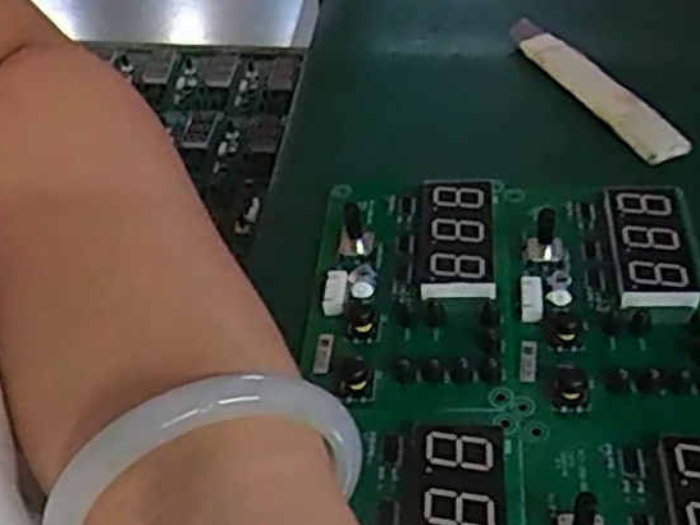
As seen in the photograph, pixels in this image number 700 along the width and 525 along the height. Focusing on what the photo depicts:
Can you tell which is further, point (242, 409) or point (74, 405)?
point (74, 405)

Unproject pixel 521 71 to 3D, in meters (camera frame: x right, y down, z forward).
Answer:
(0.093, -0.104, 0.458)

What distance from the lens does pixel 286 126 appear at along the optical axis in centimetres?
107.9

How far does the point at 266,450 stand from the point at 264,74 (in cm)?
99.0

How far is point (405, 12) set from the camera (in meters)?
0.51

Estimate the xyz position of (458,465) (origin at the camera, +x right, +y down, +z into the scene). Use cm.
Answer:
(3.4, 6.3, 26.0)

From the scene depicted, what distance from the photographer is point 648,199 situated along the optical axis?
341 millimetres

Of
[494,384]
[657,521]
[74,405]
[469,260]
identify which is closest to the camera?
[74,405]

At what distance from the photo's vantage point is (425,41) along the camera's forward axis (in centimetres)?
49.3

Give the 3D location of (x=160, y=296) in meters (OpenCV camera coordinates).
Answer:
(-0.046, 0.008, 0.207)

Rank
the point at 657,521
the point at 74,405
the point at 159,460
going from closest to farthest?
1. the point at 159,460
2. the point at 74,405
3. the point at 657,521

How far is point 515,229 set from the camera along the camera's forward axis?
0.35 m

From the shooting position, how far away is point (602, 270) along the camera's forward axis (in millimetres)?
327

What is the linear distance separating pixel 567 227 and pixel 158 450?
0.776 ft

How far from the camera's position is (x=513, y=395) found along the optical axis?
0.957ft

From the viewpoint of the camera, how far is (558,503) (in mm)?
261

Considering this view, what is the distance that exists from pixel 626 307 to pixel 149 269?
0.18 metres

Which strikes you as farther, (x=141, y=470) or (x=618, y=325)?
(x=618, y=325)

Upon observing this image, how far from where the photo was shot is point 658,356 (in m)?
0.30

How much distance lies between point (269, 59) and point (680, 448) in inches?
36.82

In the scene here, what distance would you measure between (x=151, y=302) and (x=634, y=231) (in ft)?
0.67

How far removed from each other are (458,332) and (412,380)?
0.03 m
